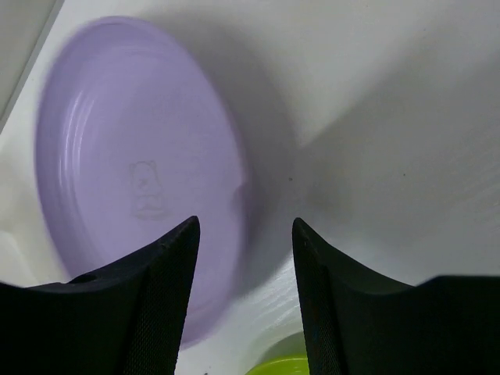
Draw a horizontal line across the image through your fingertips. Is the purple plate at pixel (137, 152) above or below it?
Above.
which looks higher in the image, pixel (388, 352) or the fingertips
The fingertips.
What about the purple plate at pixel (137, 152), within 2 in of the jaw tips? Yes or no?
No.
